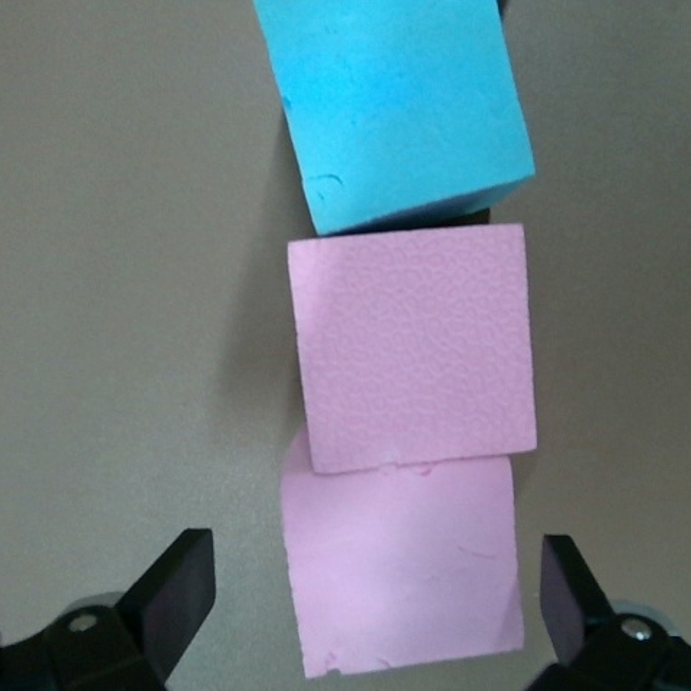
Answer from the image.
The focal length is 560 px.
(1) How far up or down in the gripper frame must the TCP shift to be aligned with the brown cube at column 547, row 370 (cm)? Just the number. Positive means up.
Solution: not in this picture
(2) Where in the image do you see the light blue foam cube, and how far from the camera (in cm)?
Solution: column 402, row 107, 13.9 cm
